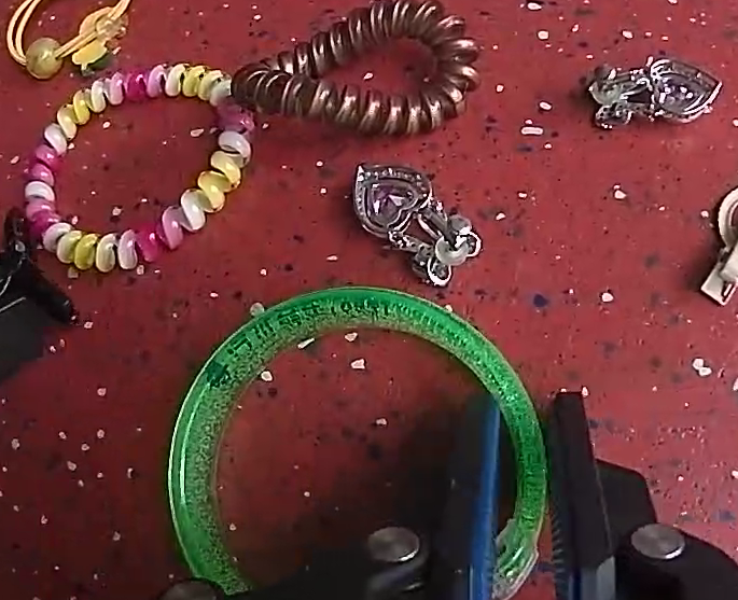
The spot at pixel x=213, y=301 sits 15.4 centimetres from the camera.
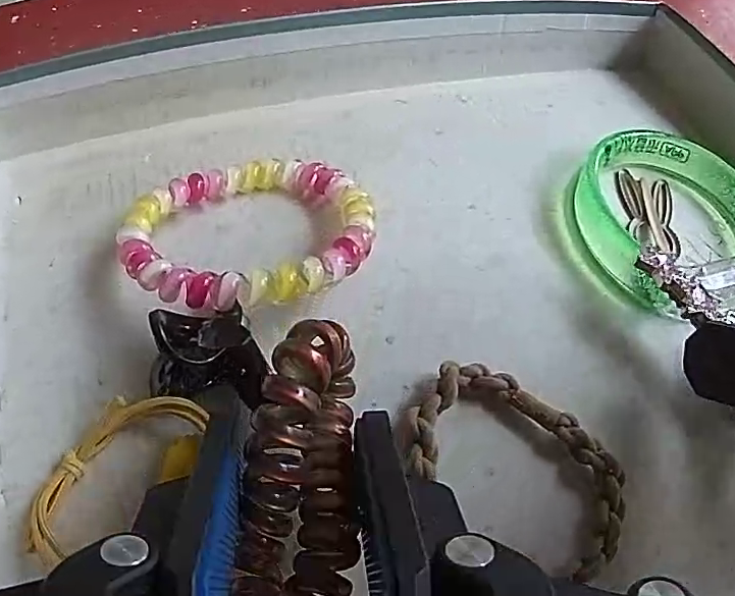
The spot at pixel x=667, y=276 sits 17.0 centimetres from the camera.
